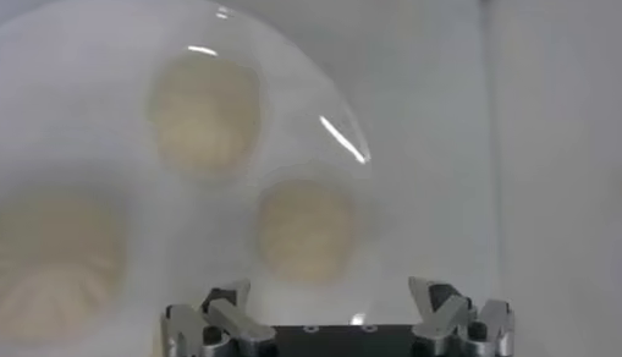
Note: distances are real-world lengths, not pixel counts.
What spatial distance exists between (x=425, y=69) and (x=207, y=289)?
282mm

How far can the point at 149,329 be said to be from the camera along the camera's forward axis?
0.261 meters

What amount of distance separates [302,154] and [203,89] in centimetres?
9.1

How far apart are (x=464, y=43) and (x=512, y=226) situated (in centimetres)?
19.6

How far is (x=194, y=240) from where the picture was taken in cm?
28.3

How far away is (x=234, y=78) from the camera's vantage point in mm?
309

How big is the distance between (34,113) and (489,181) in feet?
1.287

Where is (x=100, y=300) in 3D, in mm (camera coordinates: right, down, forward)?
(-132, 76, 250)

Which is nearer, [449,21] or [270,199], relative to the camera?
[270,199]

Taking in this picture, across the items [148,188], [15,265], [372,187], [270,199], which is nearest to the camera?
[15,265]

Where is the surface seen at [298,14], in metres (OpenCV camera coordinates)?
(-0.010, -0.137, 0.342)

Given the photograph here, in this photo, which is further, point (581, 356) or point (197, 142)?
point (581, 356)

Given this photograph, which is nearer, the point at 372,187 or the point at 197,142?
the point at 197,142

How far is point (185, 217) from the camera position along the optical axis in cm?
28.2

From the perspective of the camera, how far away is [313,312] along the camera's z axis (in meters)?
0.319

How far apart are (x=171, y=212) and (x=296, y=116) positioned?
0.123m

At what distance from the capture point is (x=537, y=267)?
0.398 meters

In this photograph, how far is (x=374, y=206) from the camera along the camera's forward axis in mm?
357

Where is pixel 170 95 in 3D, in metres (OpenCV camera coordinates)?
(-0.098, -0.057, 0.285)

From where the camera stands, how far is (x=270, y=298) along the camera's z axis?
0.996 feet

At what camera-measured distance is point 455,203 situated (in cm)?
39.3

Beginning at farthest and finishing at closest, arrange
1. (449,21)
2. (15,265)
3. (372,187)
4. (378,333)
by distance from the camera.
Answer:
(449,21)
(372,187)
(15,265)
(378,333)

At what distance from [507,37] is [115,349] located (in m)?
0.455
